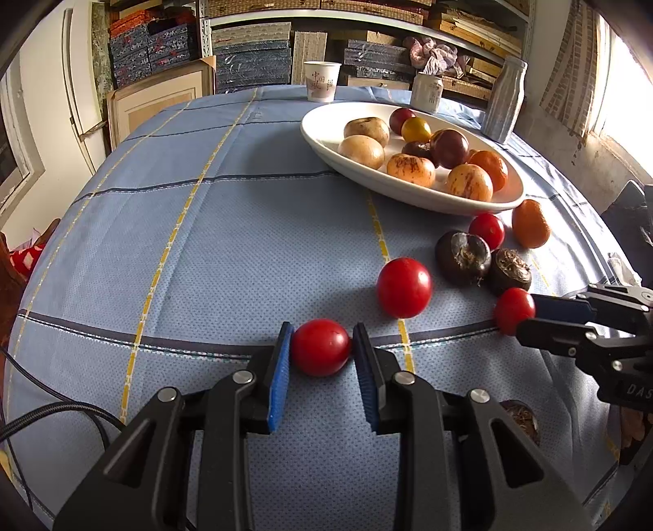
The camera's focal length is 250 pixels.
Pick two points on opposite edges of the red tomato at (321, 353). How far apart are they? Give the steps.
Actual size ≈ 2.7 cm
Edges: (321, 318), (321, 377)
Size in the image = 377 − 318 = 59 px
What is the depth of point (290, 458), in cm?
8.9
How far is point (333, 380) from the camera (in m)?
0.115
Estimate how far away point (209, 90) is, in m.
0.892
